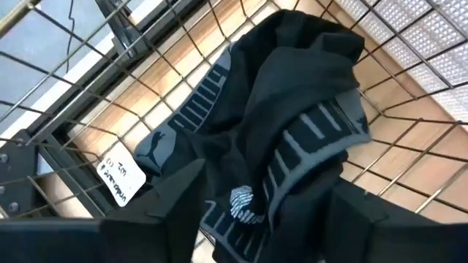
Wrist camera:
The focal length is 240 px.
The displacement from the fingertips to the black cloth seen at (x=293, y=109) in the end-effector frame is 1.2 cm to the right, 3.3 cm up and 0.9 cm back.
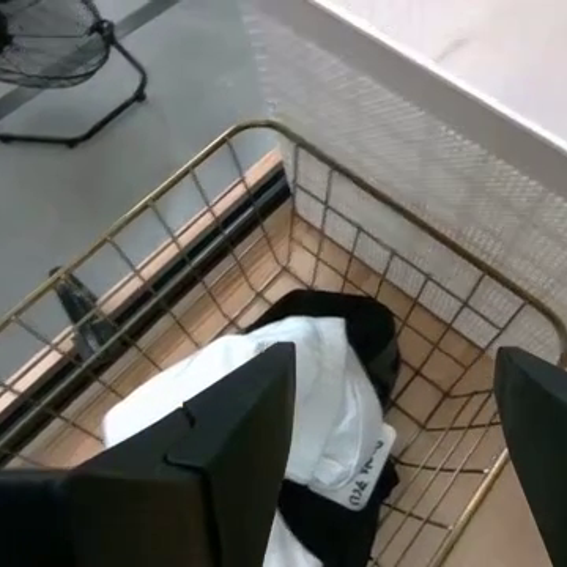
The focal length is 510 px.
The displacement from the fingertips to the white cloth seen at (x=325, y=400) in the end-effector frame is 2.6 cm to the left, 8.6 cm down and 12.7 cm forward.
